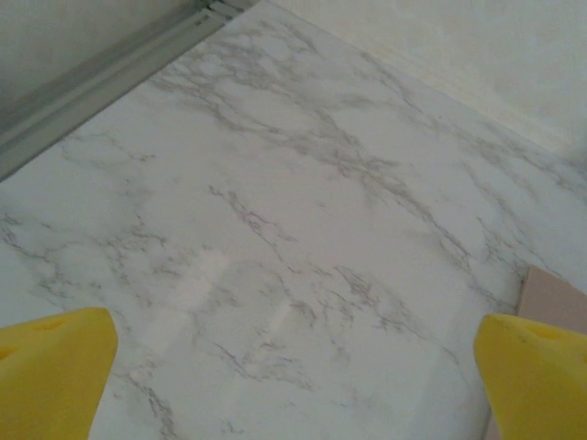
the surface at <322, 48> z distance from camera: 50.1 cm
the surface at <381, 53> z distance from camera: 50.6 cm
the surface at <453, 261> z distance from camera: 35.9 cm
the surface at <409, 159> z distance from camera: 42.2 cm
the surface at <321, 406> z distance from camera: 26.5 cm
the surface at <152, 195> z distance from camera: 32.7 cm
